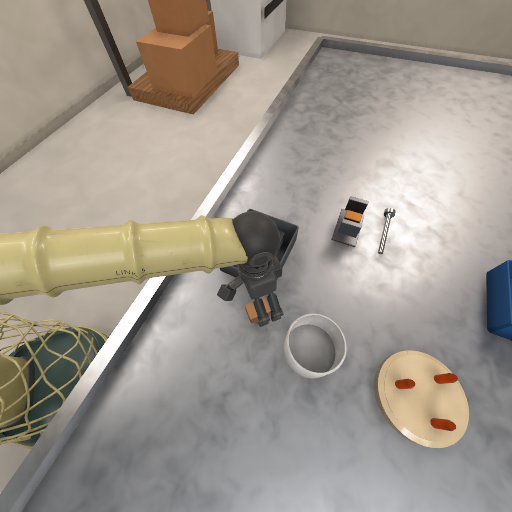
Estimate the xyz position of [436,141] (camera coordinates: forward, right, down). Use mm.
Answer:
(1077, 775, -492)

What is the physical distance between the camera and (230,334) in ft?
2.291

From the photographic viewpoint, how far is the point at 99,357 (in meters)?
0.640

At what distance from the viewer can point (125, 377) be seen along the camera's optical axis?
65.2cm

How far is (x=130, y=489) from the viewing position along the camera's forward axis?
1.776ft

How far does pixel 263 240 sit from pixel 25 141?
3227mm

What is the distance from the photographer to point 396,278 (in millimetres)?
767

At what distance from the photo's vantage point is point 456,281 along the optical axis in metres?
0.756

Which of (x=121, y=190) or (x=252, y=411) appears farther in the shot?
(x=121, y=190)

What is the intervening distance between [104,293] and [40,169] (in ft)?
5.177

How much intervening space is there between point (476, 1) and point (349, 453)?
181.88 inches

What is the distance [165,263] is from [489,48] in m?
4.803

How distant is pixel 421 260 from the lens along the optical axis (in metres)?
0.795

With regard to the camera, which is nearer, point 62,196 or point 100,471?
point 100,471

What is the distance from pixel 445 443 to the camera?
0.541m

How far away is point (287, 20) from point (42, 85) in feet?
10.888

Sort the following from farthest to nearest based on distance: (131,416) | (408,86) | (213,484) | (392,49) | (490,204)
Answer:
(392,49)
(408,86)
(490,204)
(131,416)
(213,484)

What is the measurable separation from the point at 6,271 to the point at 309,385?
0.623 metres

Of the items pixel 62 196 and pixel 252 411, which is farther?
pixel 62 196

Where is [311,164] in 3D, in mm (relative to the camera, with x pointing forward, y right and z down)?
(1029, 228, -376)

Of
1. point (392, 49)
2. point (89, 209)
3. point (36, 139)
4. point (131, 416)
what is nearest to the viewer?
point (131, 416)

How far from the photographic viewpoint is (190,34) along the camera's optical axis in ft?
7.770

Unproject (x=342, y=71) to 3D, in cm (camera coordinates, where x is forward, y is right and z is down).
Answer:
(139.2, 48.0, -102.5)
